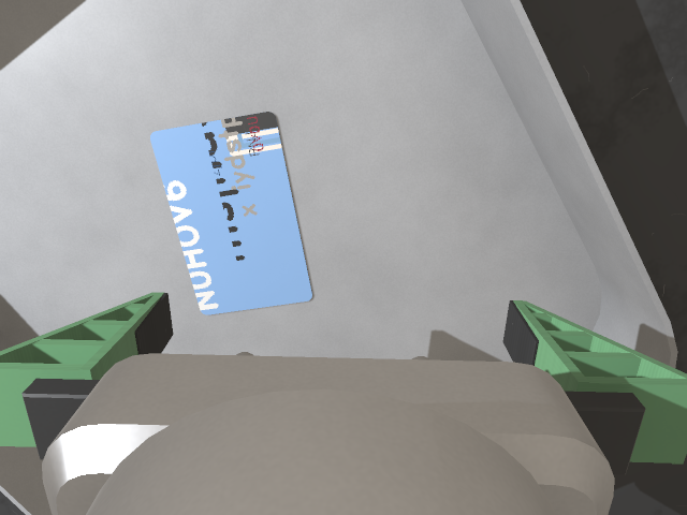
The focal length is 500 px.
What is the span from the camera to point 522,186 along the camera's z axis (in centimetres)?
21.2

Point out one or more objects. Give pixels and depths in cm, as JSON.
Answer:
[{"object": "bin", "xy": [378, 165], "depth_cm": 21.1}, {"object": "card", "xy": [234, 212], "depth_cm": 22.0}]

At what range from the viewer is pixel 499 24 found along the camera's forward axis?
0.16 m

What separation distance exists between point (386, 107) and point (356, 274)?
0.242ft

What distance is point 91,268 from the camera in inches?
9.14

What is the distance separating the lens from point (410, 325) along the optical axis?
23.6 cm

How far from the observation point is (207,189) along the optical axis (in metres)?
0.22

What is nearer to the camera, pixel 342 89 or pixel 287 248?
pixel 342 89

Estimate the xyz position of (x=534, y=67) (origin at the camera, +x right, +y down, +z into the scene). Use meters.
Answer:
(0.058, -0.058, 0.152)

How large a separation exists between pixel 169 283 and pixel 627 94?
0.696 feet

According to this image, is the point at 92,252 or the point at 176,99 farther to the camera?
the point at 92,252

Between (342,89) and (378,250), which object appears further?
(378,250)

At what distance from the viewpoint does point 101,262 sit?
231 mm

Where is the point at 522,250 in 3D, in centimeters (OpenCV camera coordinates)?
(7.9, -0.3, 22.2)

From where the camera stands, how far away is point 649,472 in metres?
0.26

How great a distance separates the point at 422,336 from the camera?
0.24 metres

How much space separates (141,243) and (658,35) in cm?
23.0

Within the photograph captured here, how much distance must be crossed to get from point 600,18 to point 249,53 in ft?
0.45
